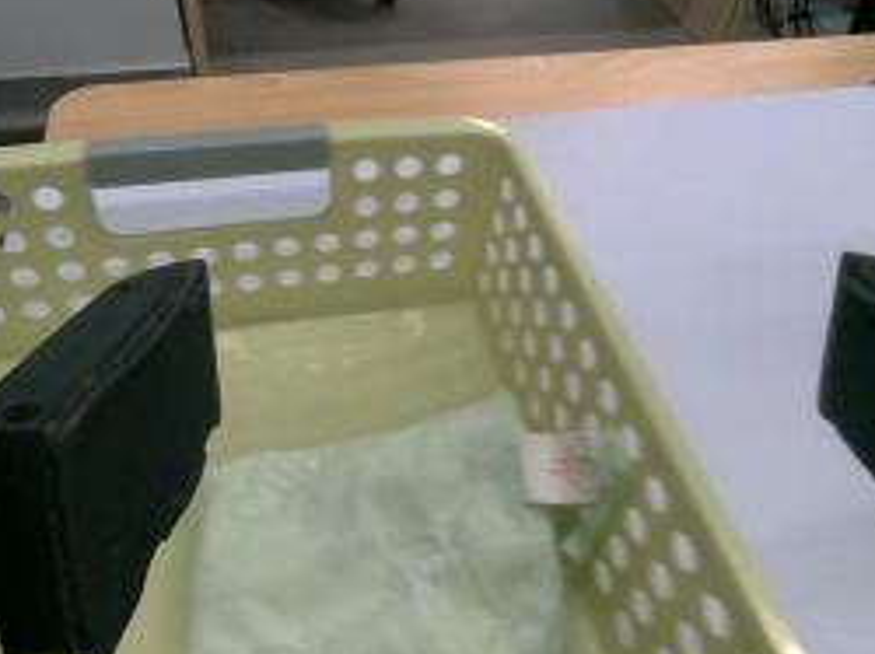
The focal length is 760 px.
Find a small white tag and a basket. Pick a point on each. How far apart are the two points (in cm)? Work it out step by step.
Small white tag: pixel (558, 452), depth ≈ 22.4 cm
Basket: pixel (383, 229), depth ≈ 28.8 cm
Gap across the image ≈ 8.8 cm
Depth gap = 28.8 - 22.4 = 6.4 cm
Straight-line distance = √(gap across the image² + depth gap²) = √(8.8² + 6.4²) = 10.9 cm
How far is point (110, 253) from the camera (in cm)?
26.6
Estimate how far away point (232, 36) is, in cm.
163.0
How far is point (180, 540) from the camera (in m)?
0.237
